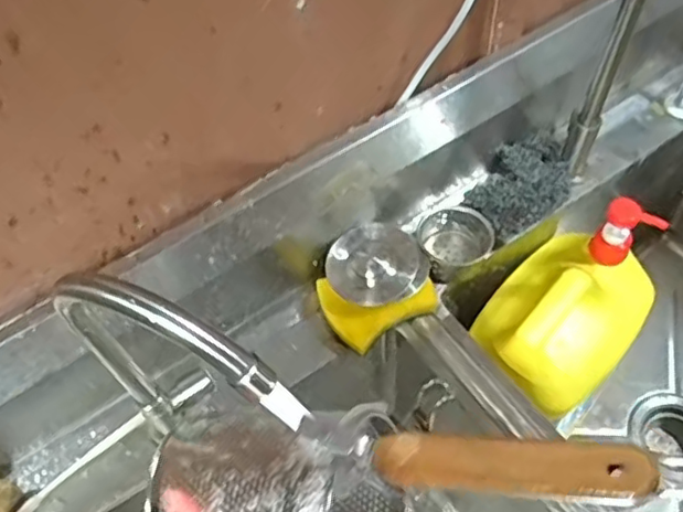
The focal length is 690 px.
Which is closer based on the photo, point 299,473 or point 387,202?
point 299,473

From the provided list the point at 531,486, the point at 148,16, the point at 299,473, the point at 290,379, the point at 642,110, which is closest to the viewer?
the point at 531,486

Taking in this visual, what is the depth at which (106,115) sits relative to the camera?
499 millimetres

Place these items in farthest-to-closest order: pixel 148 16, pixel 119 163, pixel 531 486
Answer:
pixel 119 163 > pixel 148 16 > pixel 531 486

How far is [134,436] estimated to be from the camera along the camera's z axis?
2.033 feet

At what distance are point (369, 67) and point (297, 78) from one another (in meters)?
0.082

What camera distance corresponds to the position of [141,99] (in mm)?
509

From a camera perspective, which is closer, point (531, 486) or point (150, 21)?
point (531, 486)

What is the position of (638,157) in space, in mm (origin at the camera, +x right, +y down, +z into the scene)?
(332, -110, 774)

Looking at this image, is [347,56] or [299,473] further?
[347,56]

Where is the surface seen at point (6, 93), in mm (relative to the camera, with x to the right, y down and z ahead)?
(-214, -104, 443)

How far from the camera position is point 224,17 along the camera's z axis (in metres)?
0.505

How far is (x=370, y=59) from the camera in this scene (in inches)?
24.52

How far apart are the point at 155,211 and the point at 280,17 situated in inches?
7.62

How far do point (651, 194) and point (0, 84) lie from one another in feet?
2.657

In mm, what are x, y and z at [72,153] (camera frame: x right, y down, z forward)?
(-196, -74, 504)

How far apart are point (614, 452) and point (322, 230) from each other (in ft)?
1.308

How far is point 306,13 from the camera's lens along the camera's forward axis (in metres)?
0.541

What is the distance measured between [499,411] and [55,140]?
0.420 meters

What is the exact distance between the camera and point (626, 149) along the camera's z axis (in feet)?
2.584

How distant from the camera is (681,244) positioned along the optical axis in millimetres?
973

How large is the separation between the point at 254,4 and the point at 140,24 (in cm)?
8.9

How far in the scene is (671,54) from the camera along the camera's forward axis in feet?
2.722
